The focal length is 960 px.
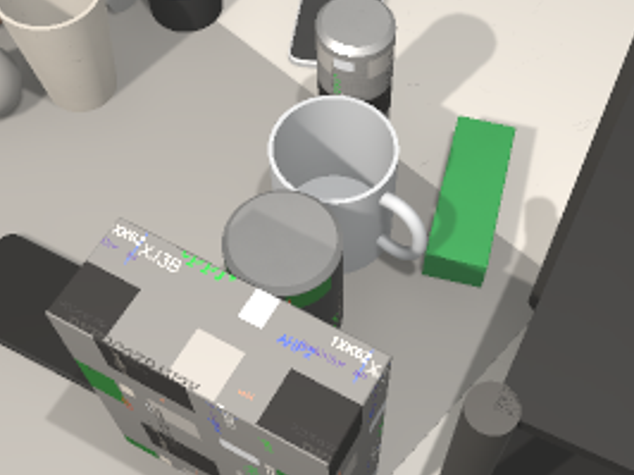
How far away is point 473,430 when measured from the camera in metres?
0.285

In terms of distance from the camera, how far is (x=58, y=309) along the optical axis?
467 mm

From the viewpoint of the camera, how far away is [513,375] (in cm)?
29.1

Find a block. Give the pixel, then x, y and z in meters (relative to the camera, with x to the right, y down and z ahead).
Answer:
[468, 201], at (0.110, -0.025, 0.688)

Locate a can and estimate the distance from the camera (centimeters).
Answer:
(289, 251), 58.3 centimeters

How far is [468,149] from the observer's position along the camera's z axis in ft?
2.332

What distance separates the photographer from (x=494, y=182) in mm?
696
